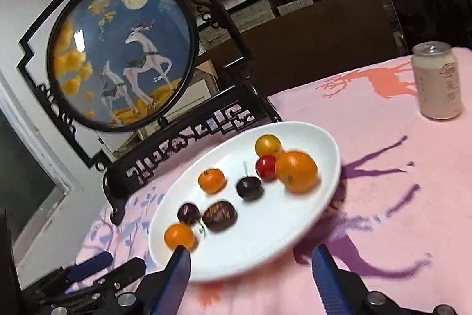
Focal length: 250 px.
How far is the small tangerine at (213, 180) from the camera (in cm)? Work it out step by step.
Actual size ≈ 3.7 cm
Endpoints: (200, 187), (223, 175)
Size in the image = √((223 − 200)² + (187 − 175)²) = 26 px
Distance = focal length × actual size / size in the image = 250 × 3.7 / 26 = 35.6 cm
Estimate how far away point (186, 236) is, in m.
0.28
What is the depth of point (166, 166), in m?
0.53
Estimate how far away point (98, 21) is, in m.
0.31
